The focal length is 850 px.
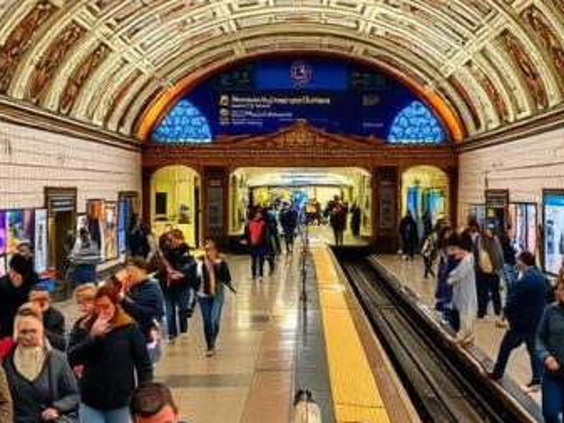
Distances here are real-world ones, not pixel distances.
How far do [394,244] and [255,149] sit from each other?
20.0ft

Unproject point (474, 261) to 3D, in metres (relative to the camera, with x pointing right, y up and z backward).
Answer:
(2.92, -0.76, -12.76)

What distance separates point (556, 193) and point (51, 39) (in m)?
10.0

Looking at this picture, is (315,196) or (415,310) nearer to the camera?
(415,310)

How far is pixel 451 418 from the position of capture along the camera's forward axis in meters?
9.60

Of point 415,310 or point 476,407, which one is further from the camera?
point 415,310

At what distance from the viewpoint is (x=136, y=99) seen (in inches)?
1013

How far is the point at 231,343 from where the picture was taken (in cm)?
1143

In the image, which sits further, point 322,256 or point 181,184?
point 181,184

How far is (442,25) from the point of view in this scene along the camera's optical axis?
66.4 ft

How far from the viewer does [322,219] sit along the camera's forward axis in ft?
173

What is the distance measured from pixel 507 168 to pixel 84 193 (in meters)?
10.3

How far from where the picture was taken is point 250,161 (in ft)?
92.3

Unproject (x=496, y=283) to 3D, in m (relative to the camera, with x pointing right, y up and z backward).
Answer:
(3.64, -1.22, -14.26)

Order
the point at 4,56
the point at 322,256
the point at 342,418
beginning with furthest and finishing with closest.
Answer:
1. the point at 322,256
2. the point at 4,56
3. the point at 342,418

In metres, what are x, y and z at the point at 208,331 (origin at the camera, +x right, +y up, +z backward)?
(-0.90, -1.50, -10.60)

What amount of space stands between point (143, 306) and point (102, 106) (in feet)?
56.3

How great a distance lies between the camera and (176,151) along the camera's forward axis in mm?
28093

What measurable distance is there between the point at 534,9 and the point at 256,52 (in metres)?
13.8

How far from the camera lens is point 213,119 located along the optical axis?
28.2 m

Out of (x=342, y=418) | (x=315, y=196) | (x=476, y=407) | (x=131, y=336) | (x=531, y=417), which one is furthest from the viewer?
(x=315, y=196)

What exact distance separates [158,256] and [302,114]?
18402mm

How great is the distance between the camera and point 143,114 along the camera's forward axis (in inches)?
1074
